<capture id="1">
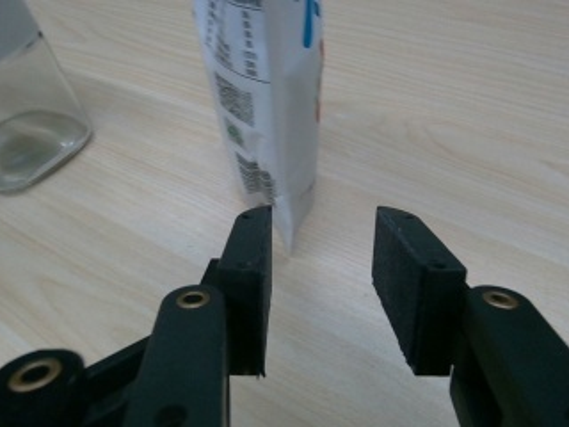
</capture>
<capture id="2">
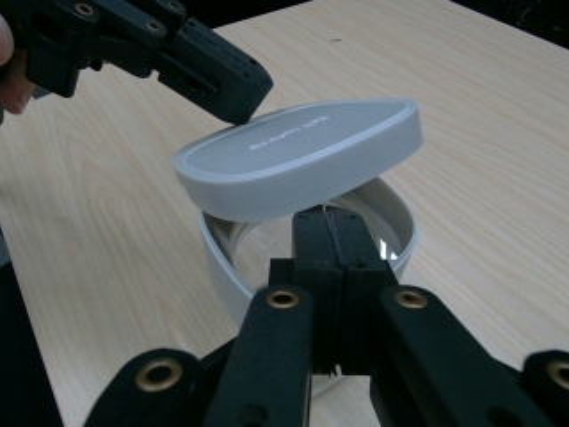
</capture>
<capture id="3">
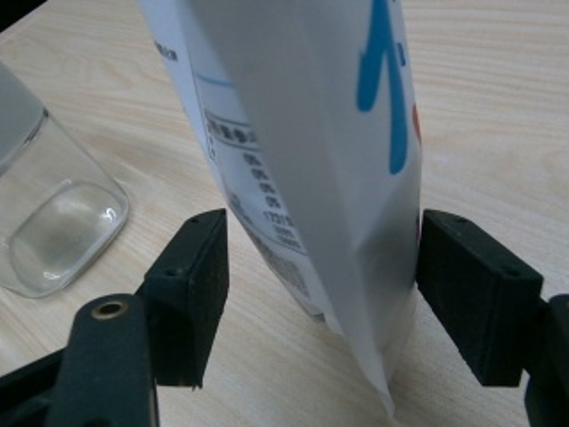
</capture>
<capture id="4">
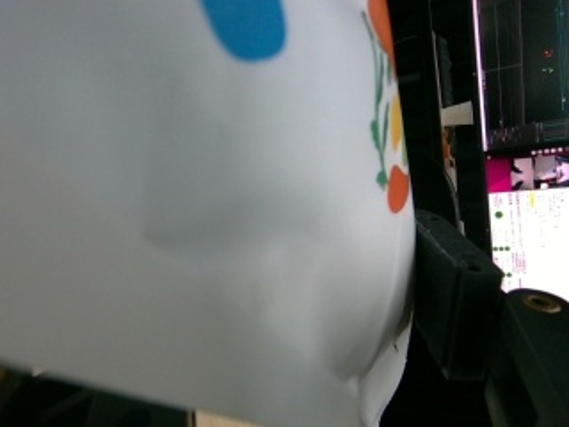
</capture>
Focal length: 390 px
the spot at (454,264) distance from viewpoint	7.6 cm
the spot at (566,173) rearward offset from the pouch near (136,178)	188.6 cm
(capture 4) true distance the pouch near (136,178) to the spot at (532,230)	235.7 cm
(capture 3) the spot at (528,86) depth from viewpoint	18.5 cm
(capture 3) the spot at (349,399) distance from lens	12.8 cm
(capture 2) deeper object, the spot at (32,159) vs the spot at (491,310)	The spot at (32,159)
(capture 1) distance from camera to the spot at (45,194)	21.9 cm
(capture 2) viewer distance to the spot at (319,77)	40.3 cm
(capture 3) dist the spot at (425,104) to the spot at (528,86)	4.8 cm
